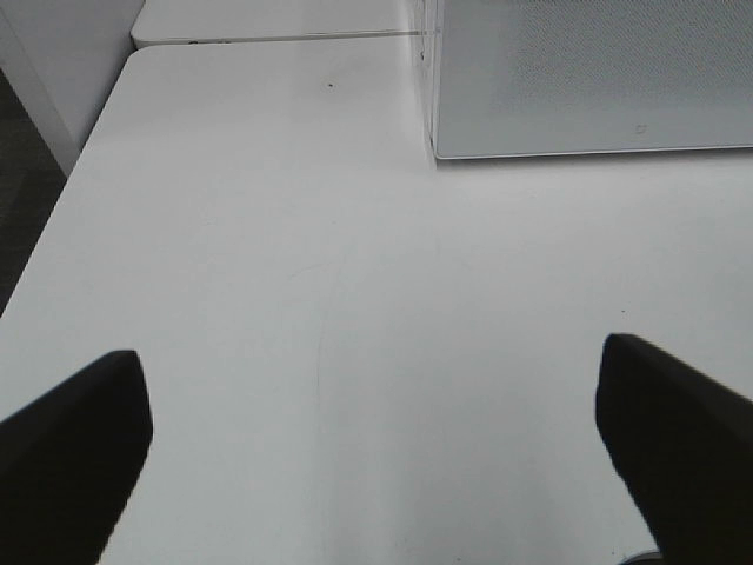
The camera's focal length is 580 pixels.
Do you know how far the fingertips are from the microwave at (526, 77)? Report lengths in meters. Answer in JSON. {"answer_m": 0.409}
